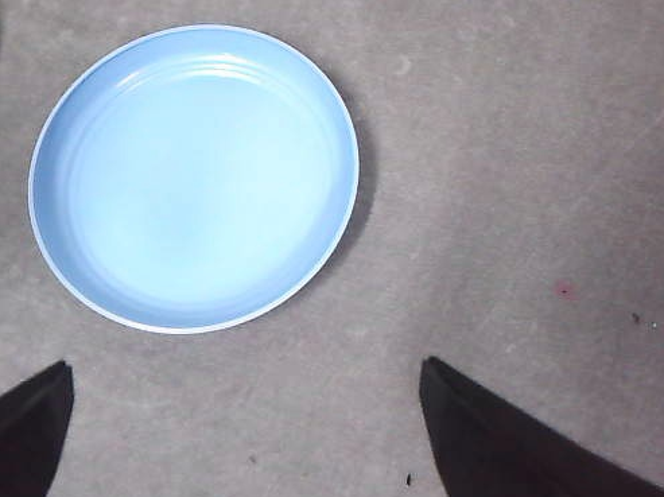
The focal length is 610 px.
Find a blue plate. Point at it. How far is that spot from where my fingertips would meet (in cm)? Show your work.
Where the fingertips would meet: at (251, 379), depth ≈ 12.3 cm
Blue plate: at (195, 171), depth ≈ 38.2 cm
Forward = object depth - fingertip depth = 38.2 - 12.3 = 25.9 cm
Right of the fingertips ≈ -3.3 cm
Down from the fingertips ≈ -6.9 cm
Distance = √(forward² + right² + down²) = √(25.9² + (-3.3)² + (-6.9)²) = 27.0 cm
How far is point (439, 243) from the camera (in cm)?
35.4
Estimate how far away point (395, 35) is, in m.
0.403
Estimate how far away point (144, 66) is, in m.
0.398
